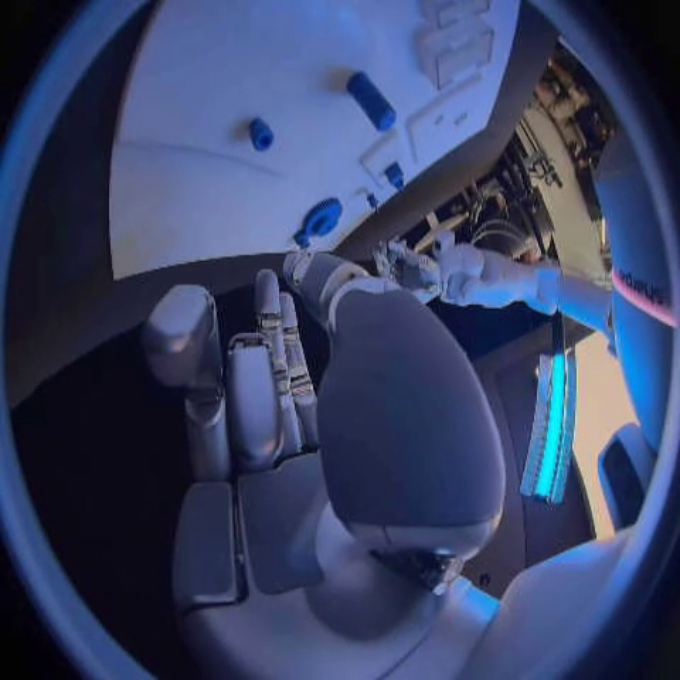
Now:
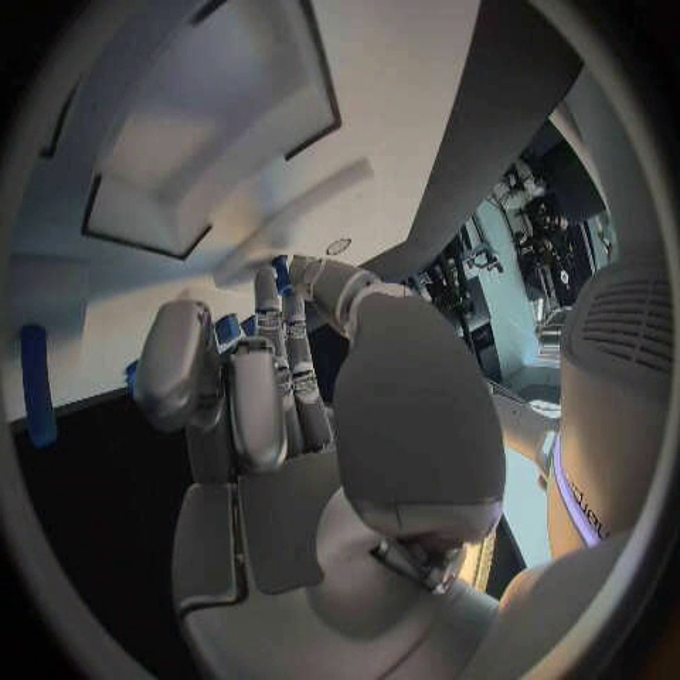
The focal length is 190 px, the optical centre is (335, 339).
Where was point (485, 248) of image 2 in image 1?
[541, 158]
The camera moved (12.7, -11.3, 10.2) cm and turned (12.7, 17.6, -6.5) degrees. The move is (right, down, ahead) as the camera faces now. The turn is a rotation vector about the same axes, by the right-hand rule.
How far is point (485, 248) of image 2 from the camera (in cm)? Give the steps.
Match in image 1: (541, 158)
Lens distortion: too large to triangulate
Depth by eye ≈ 108.0 cm
